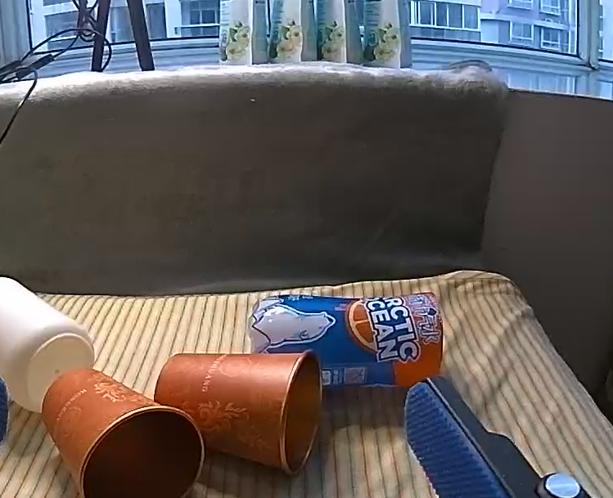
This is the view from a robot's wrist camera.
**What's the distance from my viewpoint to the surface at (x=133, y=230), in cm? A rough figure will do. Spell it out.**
Forty-nine centimetres

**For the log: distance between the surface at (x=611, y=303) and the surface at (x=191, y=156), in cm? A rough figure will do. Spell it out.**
Fifty-seven centimetres

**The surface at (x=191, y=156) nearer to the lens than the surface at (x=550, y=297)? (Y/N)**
Y

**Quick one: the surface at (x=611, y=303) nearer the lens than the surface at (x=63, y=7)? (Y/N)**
Y

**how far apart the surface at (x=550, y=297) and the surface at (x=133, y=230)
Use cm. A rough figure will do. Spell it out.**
Fifty centimetres

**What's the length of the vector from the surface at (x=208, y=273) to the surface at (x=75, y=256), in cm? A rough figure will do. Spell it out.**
Fourteen centimetres

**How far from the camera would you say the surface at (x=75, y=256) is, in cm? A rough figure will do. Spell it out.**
Forty-nine centimetres

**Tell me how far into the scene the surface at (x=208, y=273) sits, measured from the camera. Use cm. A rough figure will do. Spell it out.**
Fifty-one centimetres

